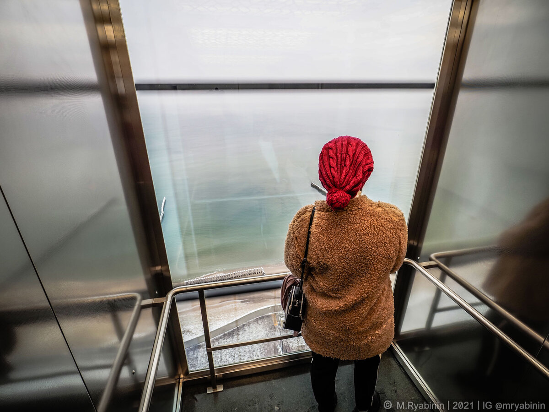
- What would you say the width of the red knit hat is?
[A] 0.09 metres
[B] 0.20 metres
[C] 0.04 metres
- [B] 0.20 metres
- Where along the depth axis is the black crossbody bag, counting from the camera?
[A] 2.25 metres
[B] 1.54 metres
- [B] 1.54 metres
- What is the maximum extent of the beige fleece coat at (348, 275)?
[A] 2.73 metres
[B] 1.35 metres
[C] 0.67 metres
- [C] 0.67 metres
- How long is the red knit hat from one end to the other?
[A] 1.08 metres
[B] 0.28 metres
[C] 0.55 metres
- [B] 0.28 metres
- From where this photo was taken, how far away is the red knit hat?
[A] 0.55 metres
[B] 1.19 metres
- [B] 1.19 metres
- depth of the beige fleece coat at (348, 275)
[A] 2.55 metres
[B] 1.34 metres
- [B] 1.34 metres
